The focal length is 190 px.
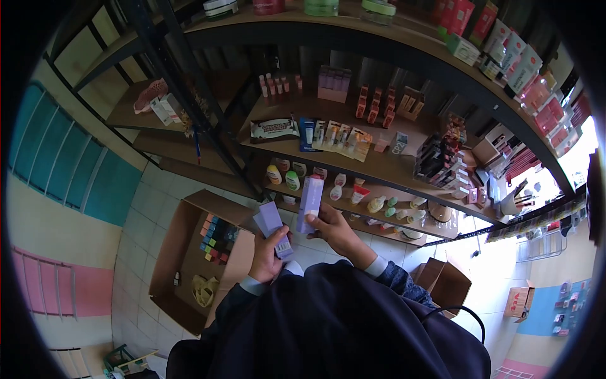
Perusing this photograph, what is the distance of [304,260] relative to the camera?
1299 mm

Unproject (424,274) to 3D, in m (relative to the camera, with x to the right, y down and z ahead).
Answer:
(0.775, 0.505, 0.998)

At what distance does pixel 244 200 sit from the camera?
1458mm

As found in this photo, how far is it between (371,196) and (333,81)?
57.4 centimetres

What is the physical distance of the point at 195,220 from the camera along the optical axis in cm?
89.3

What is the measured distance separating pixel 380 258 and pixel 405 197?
2.250ft

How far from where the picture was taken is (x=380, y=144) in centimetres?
54.6

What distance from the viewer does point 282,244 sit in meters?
0.379

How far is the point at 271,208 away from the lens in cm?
38.4

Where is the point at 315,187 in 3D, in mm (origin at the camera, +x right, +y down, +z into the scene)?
(21, -17, 378)

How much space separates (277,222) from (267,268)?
9.6cm

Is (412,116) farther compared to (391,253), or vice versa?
(391,253)

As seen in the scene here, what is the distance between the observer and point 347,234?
0.359 m

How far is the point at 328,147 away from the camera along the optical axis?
23.16 inches

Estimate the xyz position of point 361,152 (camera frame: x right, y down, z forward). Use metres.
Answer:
(0.181, -0.138, 0.584)

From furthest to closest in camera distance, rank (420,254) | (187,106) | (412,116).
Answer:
(420,254) > (412,116) > (187,106)

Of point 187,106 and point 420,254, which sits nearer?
point 187,106

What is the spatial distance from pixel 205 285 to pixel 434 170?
41.74 inches

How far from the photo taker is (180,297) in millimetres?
730

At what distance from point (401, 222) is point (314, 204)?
0.768 m

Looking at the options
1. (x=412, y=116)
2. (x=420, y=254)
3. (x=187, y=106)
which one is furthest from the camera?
(x=420, y=254)

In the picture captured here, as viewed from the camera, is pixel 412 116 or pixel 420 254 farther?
pixel 420 254

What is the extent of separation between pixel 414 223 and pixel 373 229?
0.403 metres
